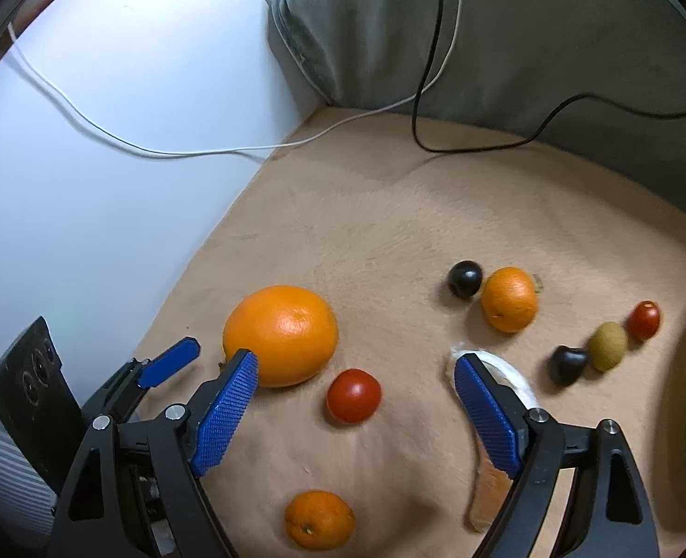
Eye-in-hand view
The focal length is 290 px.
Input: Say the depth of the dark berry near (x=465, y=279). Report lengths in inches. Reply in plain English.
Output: The distance from the camera to the dark berry near (x=465, y=279) is 6.0 inches.
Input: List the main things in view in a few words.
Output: Orange fruits, red tomatoes, dark round items, a greenish-brown fruit, cables, gripper
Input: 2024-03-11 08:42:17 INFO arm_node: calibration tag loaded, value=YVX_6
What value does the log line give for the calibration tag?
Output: The log line gives the calibration tag value as YVX_6.
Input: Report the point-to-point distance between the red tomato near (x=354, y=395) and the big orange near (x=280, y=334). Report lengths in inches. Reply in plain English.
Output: The vector from the red tomato near (x=354, y=395) to the big orange near (x=280, y=334) has a length of 2.0 inches.
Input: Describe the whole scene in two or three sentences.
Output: Several round fruits and similar items are spread out on a brown surface, with a black gripper with blue pads reaching in from the bottom. A white panel is on the left and grey fabric is at the back. A white cable and a black cable run across the upper part of the view.
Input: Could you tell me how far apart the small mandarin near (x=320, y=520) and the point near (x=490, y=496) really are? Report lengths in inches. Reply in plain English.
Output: The distance of the small mandarin near (x=320, y=520) from the point near (x=490, y=496) is about 3.4 inches.
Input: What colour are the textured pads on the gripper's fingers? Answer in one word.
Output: Blue
